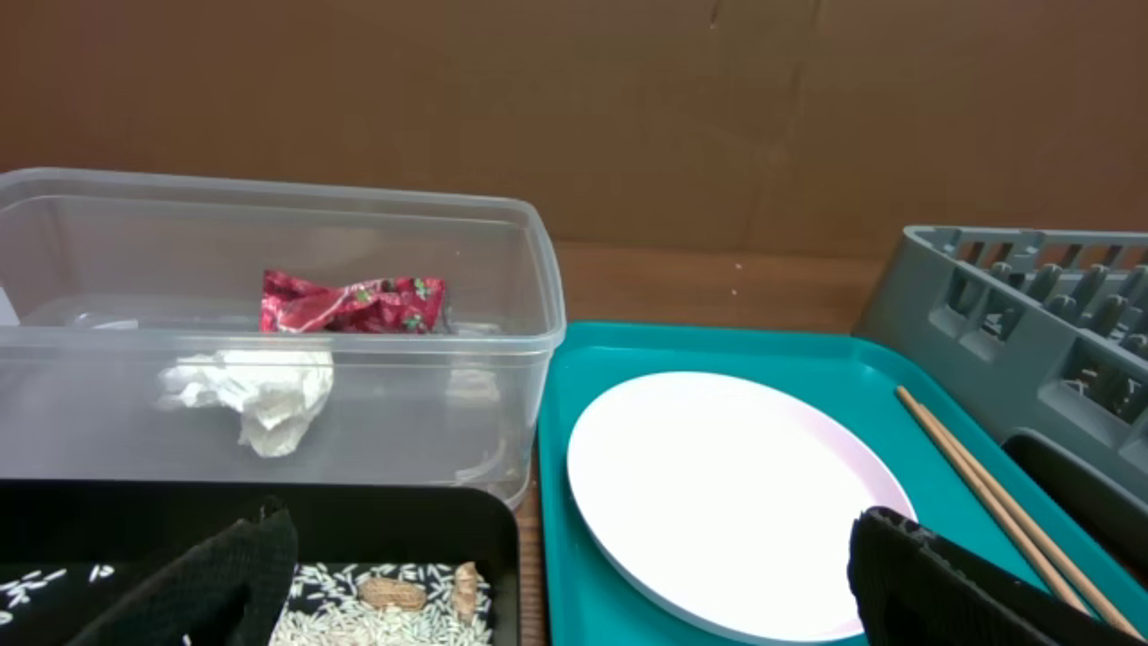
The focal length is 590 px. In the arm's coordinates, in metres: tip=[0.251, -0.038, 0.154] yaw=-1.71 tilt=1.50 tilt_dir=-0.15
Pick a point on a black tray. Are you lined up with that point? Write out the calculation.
Black tray: pixel (78, 521)
Spot straight below the gripper: below the image
Gap right in the image ≈ -0.188 m
Gap up in the image ≈ 0.099 m
Image right, in the arm's axes = (cos(yaw), sin(yaw)) = (cos(-1.71), sin(-1.71)) = (-0.139, -0.990)
Image up, in the arm's axes = (-sin(yaw), cos(yaw)) = (0.990, -0.139)
Move = gap right * image right + gap up * image up = -0.188 * (-0.139, -0.990) + 0.099 * (0.990, -0.139) = (0.124, 0.172) m
Goal = tip + move = (0.251, -0.038) + (0.124, 0.172) = (0.375, 0.134) m
Distance to move = sqrt(0.124^2 + 0.172^2) = 0.212 m
Lined up (within 0.02 m)? 0.212 >= 0.02, so no
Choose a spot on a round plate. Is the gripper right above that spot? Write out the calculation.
Round plate: pixel (727, 483)
Spot straight below the gripper: below the image
Gap right in the image ≈ 0.110 m
Gap up in the image ≈ 0.177 m
Image right, in the arm's axes = (cos(yaw), sin(yaw)) = (cos(-1.71), sin(-1.71)) = (-0.139, -0.990)
Image up, in the arm's axes = (-sin(yaw), cos(yaw)) = (0.990, -0.139)
Move = gap right * image right + gap up * image up = 0.110 * (-0.139, -0.990) + 0.177 * (0.990, -0.139) = (0.160, -0.134) m
Goal = tip + move = (0.251, -0.038) + (0.160, -0.134) = (0.411, -0.172) m
Distance to move = sqrt(0.160^2 + (-0.134)^2) = 0.209 m
Lined up (within 0.02 m)? 0.209 >= 0.02, so no
